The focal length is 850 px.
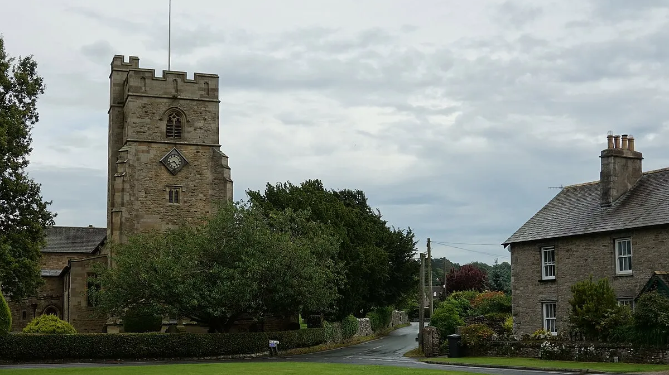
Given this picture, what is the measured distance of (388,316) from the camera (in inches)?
3086

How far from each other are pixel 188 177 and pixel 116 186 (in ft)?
17.7

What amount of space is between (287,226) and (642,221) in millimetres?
19847

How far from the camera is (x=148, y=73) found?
61.4m

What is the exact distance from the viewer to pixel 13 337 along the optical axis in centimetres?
3883

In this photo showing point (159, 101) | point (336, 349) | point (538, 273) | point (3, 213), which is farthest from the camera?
point (159, 101)

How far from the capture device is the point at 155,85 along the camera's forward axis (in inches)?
2423

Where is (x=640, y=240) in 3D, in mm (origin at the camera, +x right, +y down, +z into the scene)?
(12993, 2272, 36295)

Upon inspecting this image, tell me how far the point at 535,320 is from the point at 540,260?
290 centimetres

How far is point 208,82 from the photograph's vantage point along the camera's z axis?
63.1 m

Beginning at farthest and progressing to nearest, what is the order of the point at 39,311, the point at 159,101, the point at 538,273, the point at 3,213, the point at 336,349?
the point at 39,311
the point at 159,101
the point at 336,349
the point at 538,273
the point at 3,213

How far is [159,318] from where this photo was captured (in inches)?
1843

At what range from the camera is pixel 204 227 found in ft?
157

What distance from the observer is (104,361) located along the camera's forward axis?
39.6m

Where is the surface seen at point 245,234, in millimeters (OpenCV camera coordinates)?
(-4776, 2495, 45099)

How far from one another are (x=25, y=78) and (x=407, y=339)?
138ft

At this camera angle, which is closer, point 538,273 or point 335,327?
point 538,273

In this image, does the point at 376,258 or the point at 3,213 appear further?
the point at 376,258

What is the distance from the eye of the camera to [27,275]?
24.6 m

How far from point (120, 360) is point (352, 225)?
24274 mm

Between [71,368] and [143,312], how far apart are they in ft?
41.4

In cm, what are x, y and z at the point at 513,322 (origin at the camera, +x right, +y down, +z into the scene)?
(904, 682, 4295)

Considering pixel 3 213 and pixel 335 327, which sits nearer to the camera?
pixel 3 213
